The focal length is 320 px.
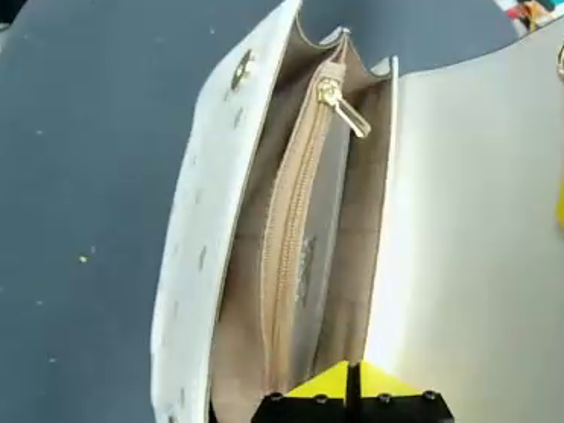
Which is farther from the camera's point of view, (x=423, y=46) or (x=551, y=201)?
(x=423, y=46)

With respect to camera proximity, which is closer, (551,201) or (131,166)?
(551,201)

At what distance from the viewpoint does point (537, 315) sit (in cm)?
6.6

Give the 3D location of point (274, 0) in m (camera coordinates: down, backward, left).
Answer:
(-0.195, -0.255, 0.018)

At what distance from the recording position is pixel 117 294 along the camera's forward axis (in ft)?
0.620

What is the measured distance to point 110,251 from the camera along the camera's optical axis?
7.50 inches

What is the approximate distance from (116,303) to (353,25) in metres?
0.321

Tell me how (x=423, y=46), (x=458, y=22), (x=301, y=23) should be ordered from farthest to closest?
1. (x=458, y=22)
2. (x=423, y=46)
3. (x=301, y=23)

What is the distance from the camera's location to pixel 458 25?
1.213 feet

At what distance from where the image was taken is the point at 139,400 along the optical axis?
0.181m

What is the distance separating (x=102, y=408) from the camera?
0.170 metres

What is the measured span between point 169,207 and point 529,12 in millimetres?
3622

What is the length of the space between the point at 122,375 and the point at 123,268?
2.83 inches

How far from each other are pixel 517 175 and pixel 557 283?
3.7cm

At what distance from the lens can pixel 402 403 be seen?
2.68 inches

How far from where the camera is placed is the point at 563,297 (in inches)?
2.30

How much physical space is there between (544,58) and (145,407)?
28.4 cm

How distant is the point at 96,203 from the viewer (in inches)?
7.50

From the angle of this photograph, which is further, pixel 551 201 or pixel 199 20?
pixel 199 20

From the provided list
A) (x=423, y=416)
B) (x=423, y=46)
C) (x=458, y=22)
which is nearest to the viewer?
(x=423, y=416)

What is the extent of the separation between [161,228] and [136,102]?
0.092m

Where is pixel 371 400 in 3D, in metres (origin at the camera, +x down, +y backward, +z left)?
(0.050, -0.072, -0.022)

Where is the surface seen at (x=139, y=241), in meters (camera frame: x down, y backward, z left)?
(0.017, -0.199, 0.096)
